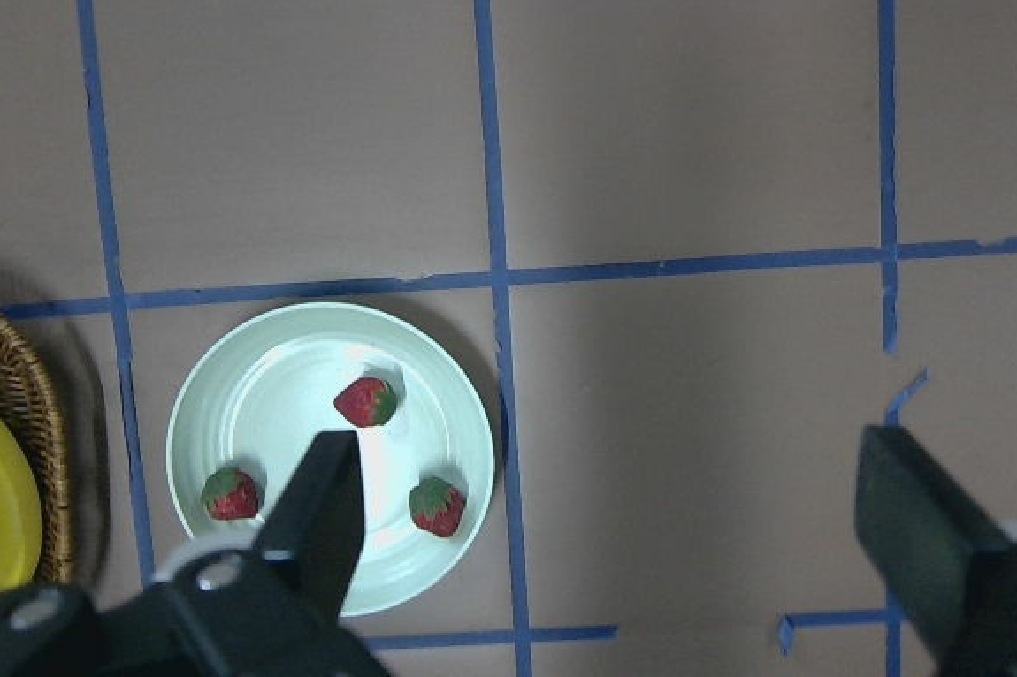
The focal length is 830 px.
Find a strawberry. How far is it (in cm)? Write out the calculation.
Pixel: (437, 504)
Edge pixels: (410, 493), (461, 518)
Apparent span = sqrt((461 - 410)^2 + (518 - 493)^2) = 57 px
Physical span ≈ 3.4 cm
Depth = focal length * physical span / apparent span = 830 * 3.4 / 57 = 49.5 cm
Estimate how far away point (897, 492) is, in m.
0.128
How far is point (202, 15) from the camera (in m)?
0.497
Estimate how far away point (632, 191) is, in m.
0.503
